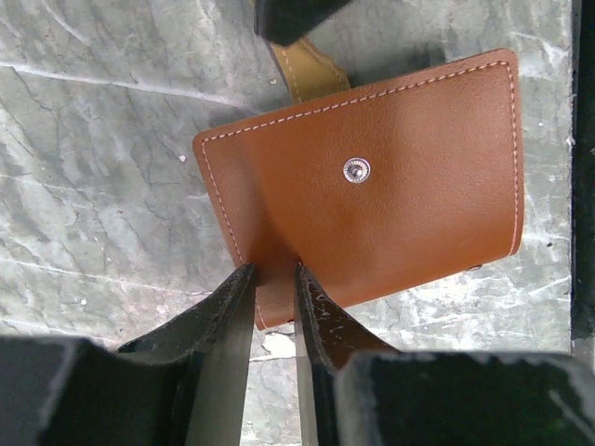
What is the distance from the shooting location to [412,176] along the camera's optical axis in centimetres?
13.6

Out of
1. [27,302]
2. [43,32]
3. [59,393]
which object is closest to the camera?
[59,393]

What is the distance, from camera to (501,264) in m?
0.169

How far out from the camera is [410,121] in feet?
0.424

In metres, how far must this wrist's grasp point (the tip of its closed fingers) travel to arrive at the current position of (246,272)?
0.021

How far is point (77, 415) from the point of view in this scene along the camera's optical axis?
0.108 feet

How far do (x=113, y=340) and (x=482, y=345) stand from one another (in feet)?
0.536

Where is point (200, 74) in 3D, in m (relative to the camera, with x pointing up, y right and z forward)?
(0.053, -0.035, 0.143)

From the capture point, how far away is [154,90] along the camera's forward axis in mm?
144

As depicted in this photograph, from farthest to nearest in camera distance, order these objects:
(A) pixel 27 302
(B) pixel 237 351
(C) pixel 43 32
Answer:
(A) pixel 27 302 → (C) pixel 43 32 → (B) pixel 237 351

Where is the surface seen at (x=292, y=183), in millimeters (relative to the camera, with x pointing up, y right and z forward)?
(13, -2, 137)

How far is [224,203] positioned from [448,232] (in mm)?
80

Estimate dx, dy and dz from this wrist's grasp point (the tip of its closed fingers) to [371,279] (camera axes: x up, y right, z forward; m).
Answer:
(-0.003, 0.036, 0.003)

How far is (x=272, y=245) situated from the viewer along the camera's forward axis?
0.477 feet

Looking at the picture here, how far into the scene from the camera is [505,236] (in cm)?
14.6

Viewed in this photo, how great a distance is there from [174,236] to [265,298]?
44 millimetres

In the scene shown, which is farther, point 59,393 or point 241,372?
point 241,372

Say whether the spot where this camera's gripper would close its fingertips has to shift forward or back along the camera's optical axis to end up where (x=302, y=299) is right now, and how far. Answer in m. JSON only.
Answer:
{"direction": "back", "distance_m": 0.043}

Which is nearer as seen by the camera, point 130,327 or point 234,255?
point 234,255

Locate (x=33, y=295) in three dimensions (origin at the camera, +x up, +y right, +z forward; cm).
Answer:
(-3.1, -11.1, 16.5)

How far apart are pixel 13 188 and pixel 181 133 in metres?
0.070

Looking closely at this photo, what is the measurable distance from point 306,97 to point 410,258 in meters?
0.069

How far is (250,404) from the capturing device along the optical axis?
0.185 m

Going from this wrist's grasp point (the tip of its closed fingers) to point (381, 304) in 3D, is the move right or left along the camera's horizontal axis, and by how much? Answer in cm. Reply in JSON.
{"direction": "right", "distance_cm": 4.4}

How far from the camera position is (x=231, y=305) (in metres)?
0.100

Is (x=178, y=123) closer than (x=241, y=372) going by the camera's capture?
No

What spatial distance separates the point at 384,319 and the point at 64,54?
0.526ft
